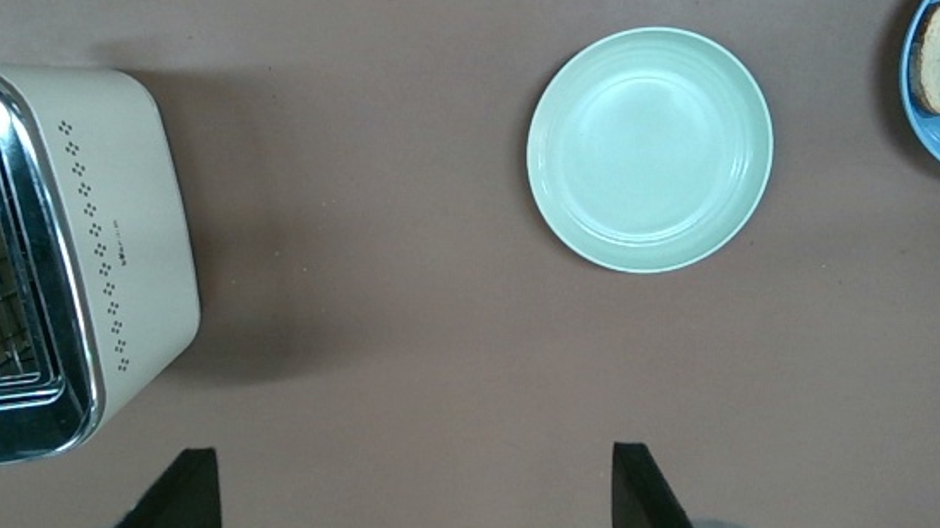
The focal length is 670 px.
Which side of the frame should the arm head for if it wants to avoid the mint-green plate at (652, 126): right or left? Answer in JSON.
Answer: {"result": "left"}
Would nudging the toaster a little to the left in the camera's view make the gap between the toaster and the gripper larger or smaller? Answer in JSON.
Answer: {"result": "larger"}
